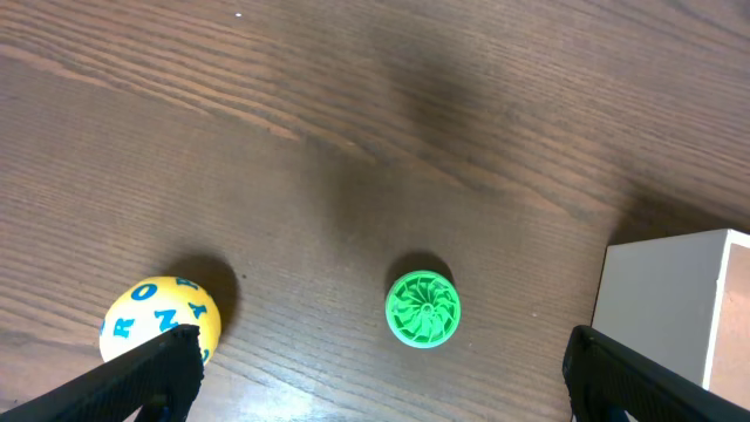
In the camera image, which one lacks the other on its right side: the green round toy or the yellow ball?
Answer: The green round toy
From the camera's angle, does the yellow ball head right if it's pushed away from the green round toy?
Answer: No
